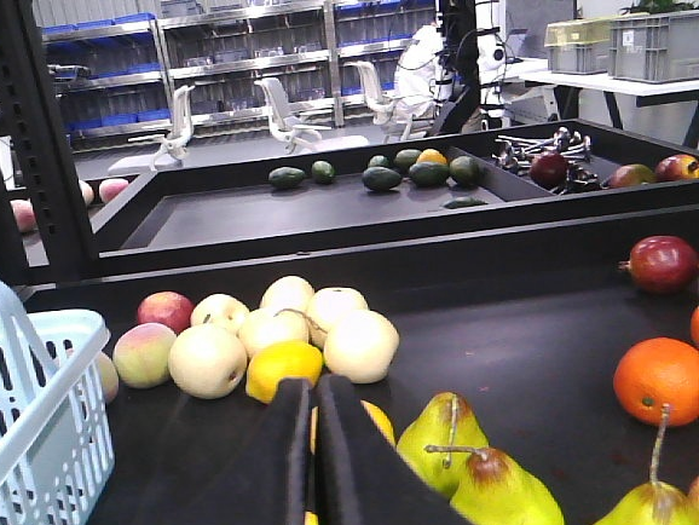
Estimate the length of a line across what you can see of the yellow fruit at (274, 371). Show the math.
True span ~ 8.7 cm
Endpoints: (247, 382), (321, 353)
Apparent span = sqrt((321 - 247)**2 + (382 - 353)**2) = 79 px
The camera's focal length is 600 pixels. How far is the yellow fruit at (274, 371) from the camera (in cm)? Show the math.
Distance from the camera = focal length * true span / apparent span = 600 * 8.7 / 79 = 66.1 cm
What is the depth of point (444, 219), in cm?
97.4
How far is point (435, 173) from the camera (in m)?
1.42
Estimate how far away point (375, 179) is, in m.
1.43
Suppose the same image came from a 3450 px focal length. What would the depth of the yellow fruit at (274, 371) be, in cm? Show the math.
Distance from the camera = focal length * true span / apparent span = 3450 * 8.7 / 79 = 379.9 cm
